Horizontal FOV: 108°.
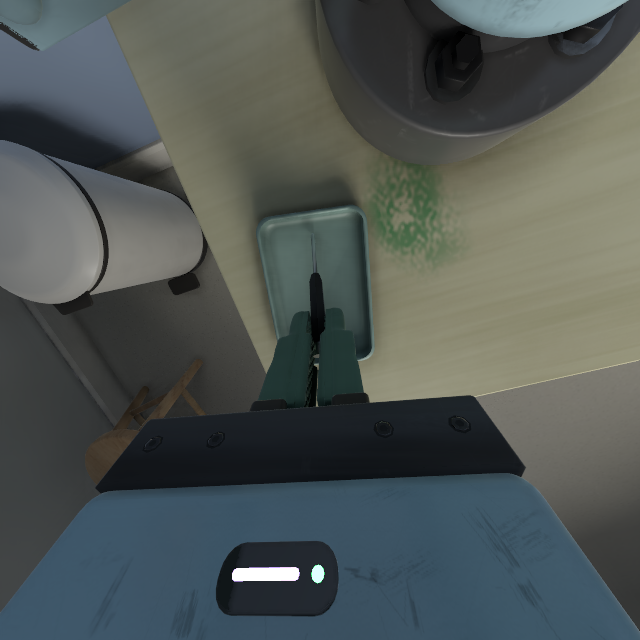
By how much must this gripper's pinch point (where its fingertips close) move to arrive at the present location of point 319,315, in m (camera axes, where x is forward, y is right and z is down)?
(-0.010, -0.001, -0.008)

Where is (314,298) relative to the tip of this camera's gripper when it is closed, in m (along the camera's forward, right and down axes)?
(-0.005, -0.004, -0.019)

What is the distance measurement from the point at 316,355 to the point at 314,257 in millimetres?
71

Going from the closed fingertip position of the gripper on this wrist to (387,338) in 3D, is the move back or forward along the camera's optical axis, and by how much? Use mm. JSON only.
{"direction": "forward", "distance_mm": 49}

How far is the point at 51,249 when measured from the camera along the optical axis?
1.196 feet

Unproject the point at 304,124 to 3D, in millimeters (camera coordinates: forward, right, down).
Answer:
(157, -10, -132)

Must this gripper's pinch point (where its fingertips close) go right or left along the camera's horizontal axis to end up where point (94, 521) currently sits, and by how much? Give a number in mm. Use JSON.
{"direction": "left", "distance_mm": 46}

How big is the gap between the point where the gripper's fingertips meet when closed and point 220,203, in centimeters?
12.2

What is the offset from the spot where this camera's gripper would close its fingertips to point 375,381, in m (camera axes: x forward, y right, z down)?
(0.063, 0.051, 0.052)

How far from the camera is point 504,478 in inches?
1.74

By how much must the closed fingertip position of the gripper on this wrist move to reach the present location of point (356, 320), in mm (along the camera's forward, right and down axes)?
(43, 30, -5)

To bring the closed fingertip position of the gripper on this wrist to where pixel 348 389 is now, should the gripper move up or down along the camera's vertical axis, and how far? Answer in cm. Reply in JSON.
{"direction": "down", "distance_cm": 1.9}

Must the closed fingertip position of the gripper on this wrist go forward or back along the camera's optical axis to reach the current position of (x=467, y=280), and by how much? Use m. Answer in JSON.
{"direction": "forward", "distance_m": 0.031}

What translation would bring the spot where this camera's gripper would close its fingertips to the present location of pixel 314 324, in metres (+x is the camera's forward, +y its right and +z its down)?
(-0.012, -0.004, -0.003)

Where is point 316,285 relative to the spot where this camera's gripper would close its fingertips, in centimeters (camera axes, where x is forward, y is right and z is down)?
(-0.2, -0.3, -2.8)

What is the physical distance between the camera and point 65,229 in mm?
359

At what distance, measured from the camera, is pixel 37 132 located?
42.8cm

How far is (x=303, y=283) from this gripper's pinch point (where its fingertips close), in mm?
51
